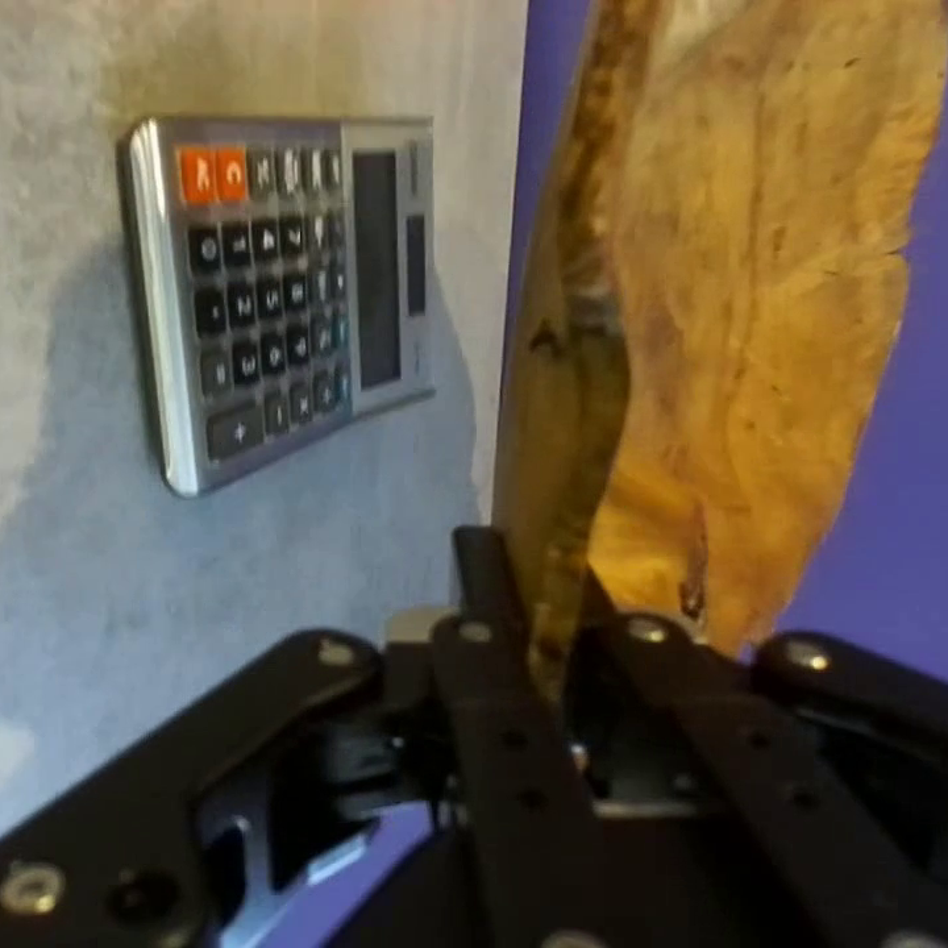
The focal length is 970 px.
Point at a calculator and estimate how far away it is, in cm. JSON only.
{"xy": [279, 206], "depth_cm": 28.4}
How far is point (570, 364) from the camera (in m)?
0.124
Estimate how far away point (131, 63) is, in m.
0.240
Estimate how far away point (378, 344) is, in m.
0.353
